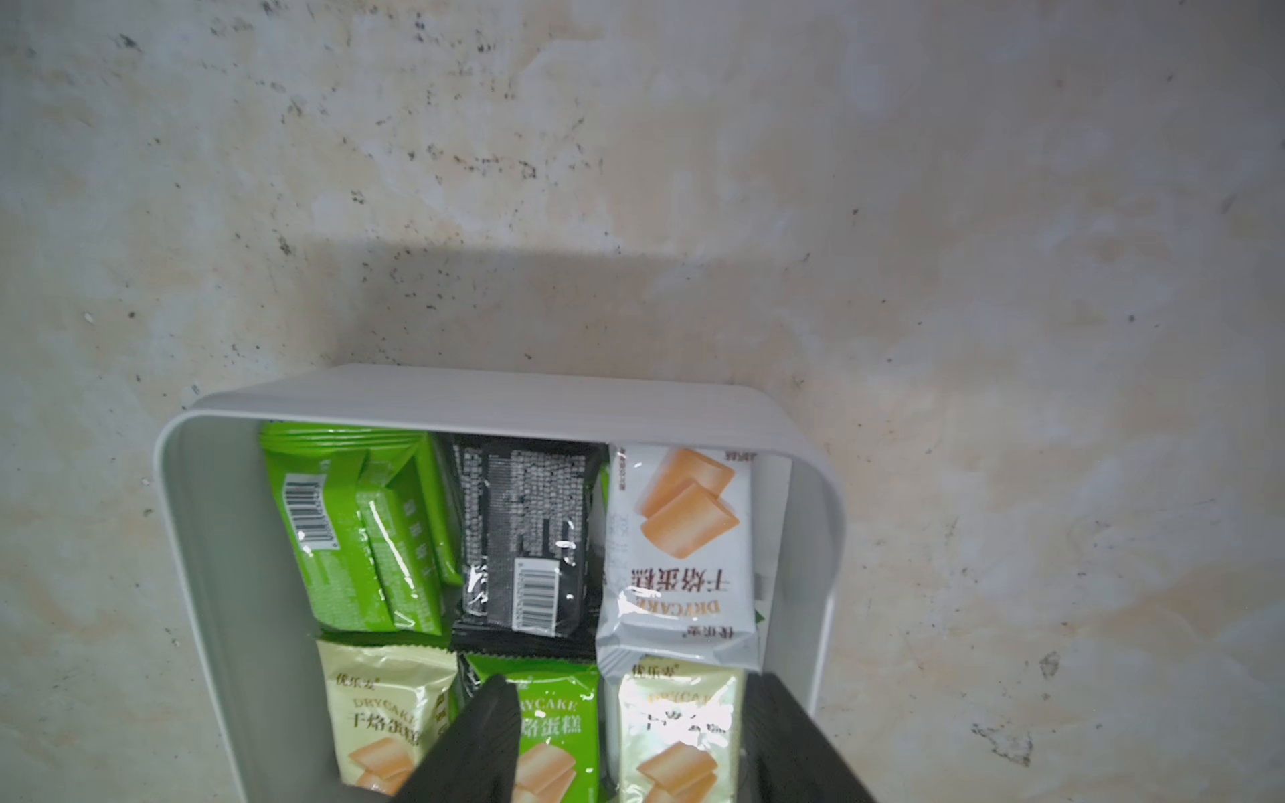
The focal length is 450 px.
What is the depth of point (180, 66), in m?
0.148
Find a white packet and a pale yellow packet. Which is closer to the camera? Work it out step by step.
White packet: at (680, 547), depth: about 14.2 cm
Pale yellow packet: at (385, 684), depth: about 16.4 cm
Comparison: 14.2 < 16.4
Answer: white packet
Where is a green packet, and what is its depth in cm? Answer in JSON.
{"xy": [555, 776], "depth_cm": 16.6}
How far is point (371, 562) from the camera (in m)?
0.153
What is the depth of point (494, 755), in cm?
7.7
